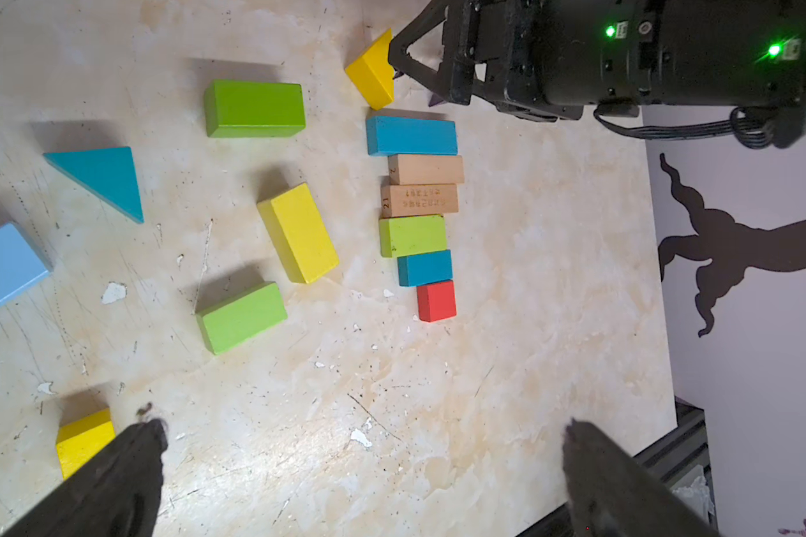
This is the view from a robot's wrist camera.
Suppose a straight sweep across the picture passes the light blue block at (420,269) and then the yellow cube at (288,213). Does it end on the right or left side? left
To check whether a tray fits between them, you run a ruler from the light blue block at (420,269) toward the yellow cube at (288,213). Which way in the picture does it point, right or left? left
